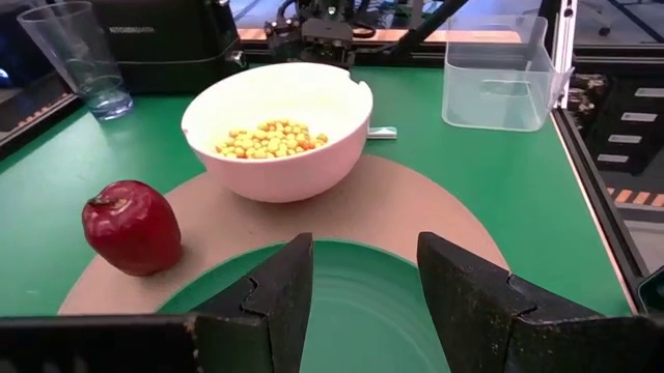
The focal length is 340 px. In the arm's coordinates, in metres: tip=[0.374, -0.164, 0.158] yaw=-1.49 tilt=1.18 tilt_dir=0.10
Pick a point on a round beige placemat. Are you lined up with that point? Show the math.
Round beige placemat: at (405, 212)
Going straight down, the gripper lands: below the picture
Gap right in the picture ~ 0.054 m
Gap up in the picture ~ 0.168 m
Picture right, in the arm's axes = (cos(yaw), sin(yaw)) = (cos(-1.49), sin(-1.49)) = (0.081, -0.997)
Picture up, in the arm's axes = (-sin(yaw), cos(yaw)) = (0.997, 0.081)
Move = gap right * picture right + gap up * picture up = 0.054 * (0.081, -0.997) + 0.168 * (0.997, 0.081) = (0.172, -0.040) m
Target = tip + move = (0.374, -0.164) + (0.172, -0.040) = (0.546, -0.204) m
Length of the move = sqrt(0.172**2 + (-0.040)**2) = 0.177 m
Lined up (within 0.02 m)? 0.177 >= 0.02, so no
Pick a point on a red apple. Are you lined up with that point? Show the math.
Red apple: at (132, 225)
Going straight down, the gripper lands: below the picture
Gap right in the picture ~ -0.169 m
Gap up in the picture ~ 0.101 m
Picture right, in the arm's axes = (cos(yaw), sin(yaw)) = (cos(-1.49), sin(-1.49)) = (0.081, -0.997)
Picture up, in the arm's axes = (-sin(yaw), cos(yaw)) = (0.997, 0.081)
Move = gap right * picture right + gap up * picture up = -0.169 * (0.081, -0.997) + 0.101 * (0.997, 0.081) = (0.087, 0.177) m
Target = tip + move = (0.374, -0.164) + (0.087, 0.177) = (0.461, 0.013) m
Length of the move = sqrt(0.087**2 + 0.177**2) = 0.197 m
Lined up (within 0.02 m)? 0.197 >= 0.02, so no
